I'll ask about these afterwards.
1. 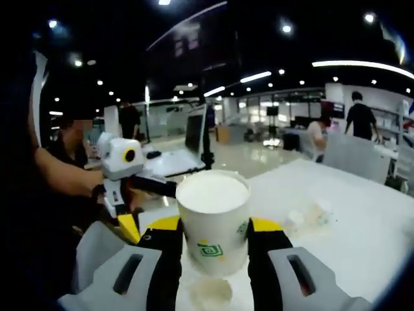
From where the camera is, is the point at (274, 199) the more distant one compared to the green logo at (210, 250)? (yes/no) Yes
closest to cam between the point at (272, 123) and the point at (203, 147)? The point at (203, 147)
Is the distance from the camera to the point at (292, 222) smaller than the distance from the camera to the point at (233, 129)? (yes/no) Yes
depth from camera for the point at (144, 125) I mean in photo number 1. 575 centimeters
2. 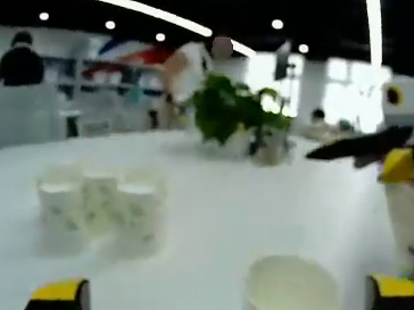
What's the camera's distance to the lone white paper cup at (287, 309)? 12 centimeters
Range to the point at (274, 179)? 67 centimeters
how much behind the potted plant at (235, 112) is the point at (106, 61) 415 centimeters
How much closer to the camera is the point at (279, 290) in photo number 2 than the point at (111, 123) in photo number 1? 499 centimeters
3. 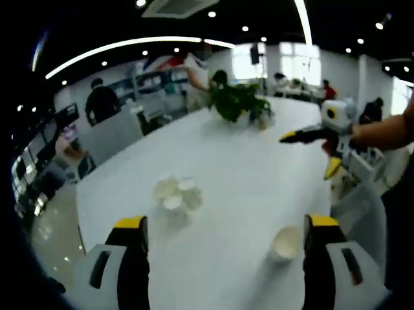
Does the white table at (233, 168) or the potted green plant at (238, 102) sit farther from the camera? The potted green plant
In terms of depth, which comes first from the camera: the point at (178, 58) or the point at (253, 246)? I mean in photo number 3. The point at (253, 246)
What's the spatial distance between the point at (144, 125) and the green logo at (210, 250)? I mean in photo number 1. 670 centimeters
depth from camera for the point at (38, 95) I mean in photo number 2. 88 centimeters
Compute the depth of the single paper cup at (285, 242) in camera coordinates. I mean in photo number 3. 20 centimeters
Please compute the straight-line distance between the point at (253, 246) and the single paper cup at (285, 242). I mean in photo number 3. 11 centimeters
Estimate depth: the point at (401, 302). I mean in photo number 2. 5 centimeters
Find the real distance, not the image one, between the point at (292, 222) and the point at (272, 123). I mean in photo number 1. 576 centimeters
